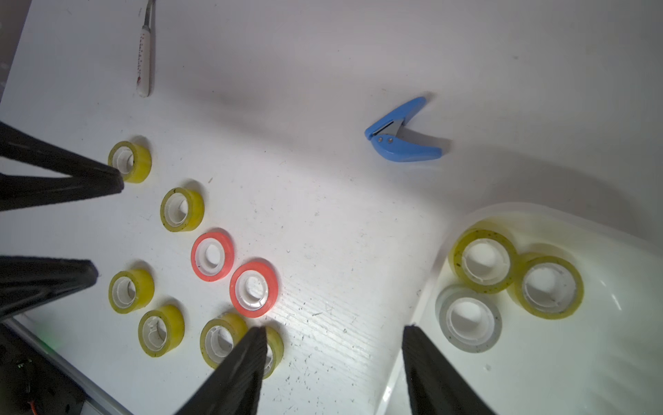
<question>The spot at (128, 359) is it farther from camera than the spot at (122, 180)?</question>
<answer>Yes</answer>
<question>The spot at (468, 156) is how far from the camera, in cm? No need to be exact.</question>
<answer>About 22 centimetres</answer>
<question>Depth of the spot at (536, 155) from the viewer, in cm? No need to be exact.</question>
<answer>About 20 centimetres</answer>
<question>how far away is the spot at (480, 92) from the camera in this shot
Use cm. No need to be exact.</question>
<answer>About 22 centimetres</answer>
<question>What distance is the spot at (345, 130) from the camera at, in cm? No need to be exact.</question>
<answer>About 24 centimetres</answer>
<question>How far away does the spot at (331, 171) sit from the point where this was shot, in cm? No need to be exact.</question>
<answer>About 24 centimetres</answer>
